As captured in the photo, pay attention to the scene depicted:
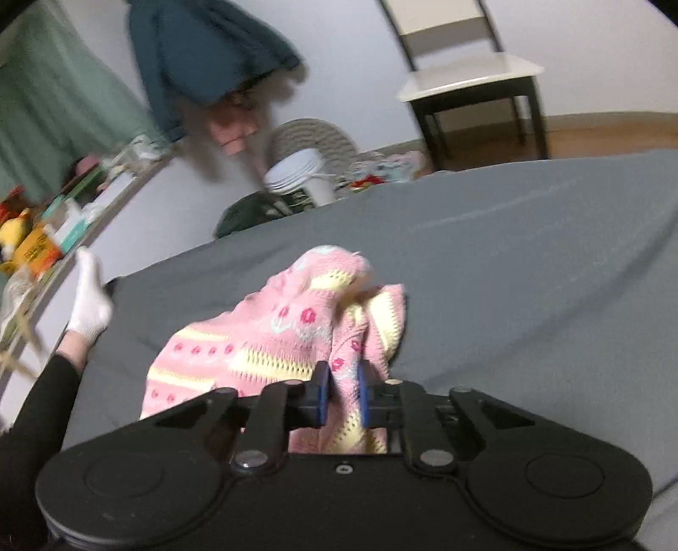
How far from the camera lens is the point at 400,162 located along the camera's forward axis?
118.0 cm

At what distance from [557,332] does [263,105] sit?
153.6cm

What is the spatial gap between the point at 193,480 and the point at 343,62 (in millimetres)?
1390

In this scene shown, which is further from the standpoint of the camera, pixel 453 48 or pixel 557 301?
pixel 453 48

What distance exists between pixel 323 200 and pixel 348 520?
1.257m

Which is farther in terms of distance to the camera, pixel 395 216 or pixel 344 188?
pixel 344 188

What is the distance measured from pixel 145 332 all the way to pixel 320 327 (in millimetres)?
340

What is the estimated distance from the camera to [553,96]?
0.867 metres

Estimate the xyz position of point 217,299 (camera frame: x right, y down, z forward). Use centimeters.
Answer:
(-13.5, 0.5, 30.8)

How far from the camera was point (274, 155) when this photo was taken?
1.414m

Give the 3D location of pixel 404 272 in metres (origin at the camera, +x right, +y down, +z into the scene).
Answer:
(0.038, -0.014, 0.205)

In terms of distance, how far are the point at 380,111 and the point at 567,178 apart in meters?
1.212

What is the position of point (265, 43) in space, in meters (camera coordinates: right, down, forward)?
(-0.319, -0.981, 0.906)

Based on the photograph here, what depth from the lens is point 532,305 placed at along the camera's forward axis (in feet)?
0.470

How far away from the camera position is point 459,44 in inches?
32.35

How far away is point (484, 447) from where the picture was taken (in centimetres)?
6.0

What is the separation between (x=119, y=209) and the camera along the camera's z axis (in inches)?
37.05

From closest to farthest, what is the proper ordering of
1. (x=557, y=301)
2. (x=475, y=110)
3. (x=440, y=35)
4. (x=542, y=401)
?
(x=542, y=401)
(x=557, y=301)
(x=440, y=35)
(x=475, y=110)

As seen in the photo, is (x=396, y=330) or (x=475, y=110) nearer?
(x=396, y=330)

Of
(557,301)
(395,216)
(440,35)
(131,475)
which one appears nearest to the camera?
(131,475)

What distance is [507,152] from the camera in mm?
1017

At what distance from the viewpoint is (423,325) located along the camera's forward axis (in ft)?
0.561

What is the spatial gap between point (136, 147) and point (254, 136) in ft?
1.920
